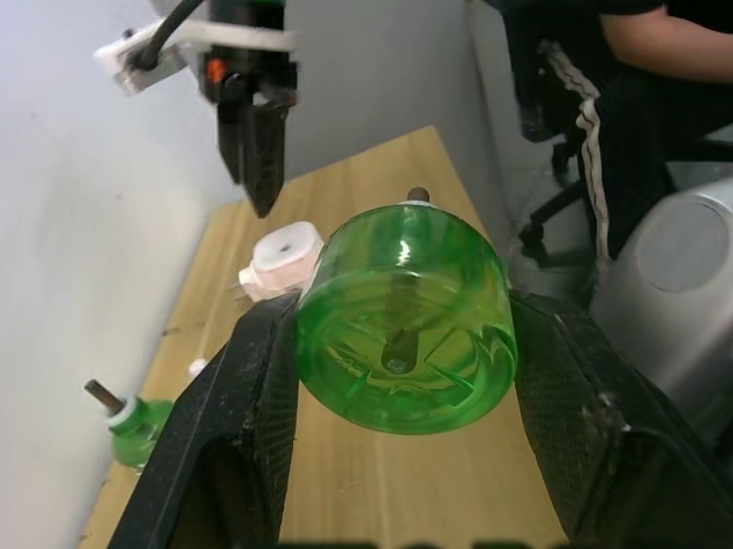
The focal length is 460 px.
Q: Can you tell how far the spot at (410,514) is from the camera?
A: 0.205 m
Q: Now find how far the spot at (218,65) is from the green bottle located at (402,315).
A: 0.224 m
Q: Work out how far the green bottle located at (402,315) is from the camera's viewpoint.
A: 0.082 m
Q: checking depth order, the spot at (473,509) or the spot at (674,208) nearer the camera?
A: the spot at (473,509)
Q: What is the distance between the camera and the spot at (248,24)?
A: 0.239 m
Q: Tell me which of the spot at (218,65) and the spot at (364,292) sits nearer to the lens.
A: the spot at (364,292)
Q: Where along the depth axis is the spot at (601,103), counting from the camera?
A: 0.741 m
